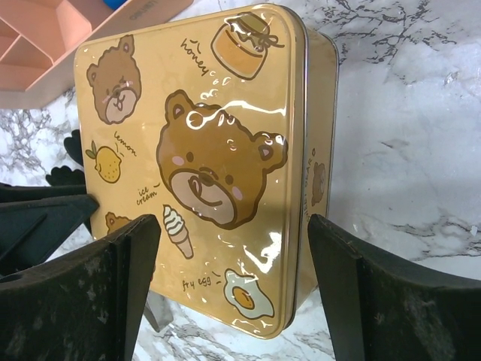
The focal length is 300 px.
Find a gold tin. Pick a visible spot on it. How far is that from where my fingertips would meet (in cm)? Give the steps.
Where the fingertips would meet: pixel (231, 221), depth ≈ 14.9 cm
Gold tin: pixel (196, 107), depth ≈ 16.4 cm
Forward = object depth - fingertip depth = 16.4 - 14.9 = 1.5 cm
Right of the fingertips ≈ -2.0 cm
Down from the fingertips ≈ -6.1 cm
Distance = √(forward² + right² + down²) = √(1.5² + (-2.0)² + (-6.1)²) = 6.6 cm
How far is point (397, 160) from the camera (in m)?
0.17
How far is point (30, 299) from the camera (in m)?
0.06
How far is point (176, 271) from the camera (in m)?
0.20
